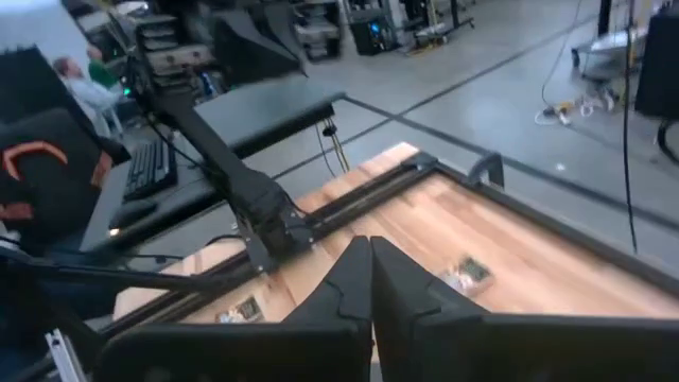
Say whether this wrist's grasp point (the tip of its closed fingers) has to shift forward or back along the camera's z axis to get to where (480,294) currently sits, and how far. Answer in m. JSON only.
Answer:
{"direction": "forward", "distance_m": 0.372}

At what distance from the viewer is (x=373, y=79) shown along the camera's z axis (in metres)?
4.270

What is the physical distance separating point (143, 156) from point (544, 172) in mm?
1998

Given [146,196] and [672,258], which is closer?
[146,196]

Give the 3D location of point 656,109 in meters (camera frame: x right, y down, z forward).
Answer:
(1.816, -0.475, 1.933)

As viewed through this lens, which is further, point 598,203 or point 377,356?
point 598,203

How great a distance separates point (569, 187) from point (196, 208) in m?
1.825

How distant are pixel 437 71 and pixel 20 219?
3712 millimetres

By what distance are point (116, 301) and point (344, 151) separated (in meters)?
2.351

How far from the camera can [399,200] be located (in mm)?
711

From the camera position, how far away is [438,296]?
0.067 m

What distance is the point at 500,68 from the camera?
3329 millimetres

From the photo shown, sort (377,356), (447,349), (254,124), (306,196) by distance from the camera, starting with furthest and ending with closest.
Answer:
(254,124) > (306,196) > (377,356) > (447,349)

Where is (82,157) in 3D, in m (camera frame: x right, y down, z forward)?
(-1.315, -0.186, 1.761)

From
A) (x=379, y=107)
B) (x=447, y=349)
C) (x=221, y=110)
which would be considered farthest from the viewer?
(x=379, y=107)

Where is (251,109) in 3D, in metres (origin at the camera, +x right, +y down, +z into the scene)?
(-0.258, -0.255, 1.048)

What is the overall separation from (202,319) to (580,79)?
3.191 m

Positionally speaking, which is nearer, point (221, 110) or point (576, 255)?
point (576, 255)

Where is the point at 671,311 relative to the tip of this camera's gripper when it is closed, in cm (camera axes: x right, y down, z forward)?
(37.1, 11.6, 28.0)

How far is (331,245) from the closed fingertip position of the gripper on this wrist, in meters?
0.559

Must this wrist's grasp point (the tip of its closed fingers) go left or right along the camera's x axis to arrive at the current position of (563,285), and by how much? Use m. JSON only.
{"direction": "right", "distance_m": 0.291}

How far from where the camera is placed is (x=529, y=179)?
1.929 m

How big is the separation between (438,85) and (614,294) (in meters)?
3.354

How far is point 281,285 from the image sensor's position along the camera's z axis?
614 mm

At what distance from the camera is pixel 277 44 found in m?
0.278

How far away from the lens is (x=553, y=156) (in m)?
2.028

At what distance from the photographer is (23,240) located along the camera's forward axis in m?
1.668
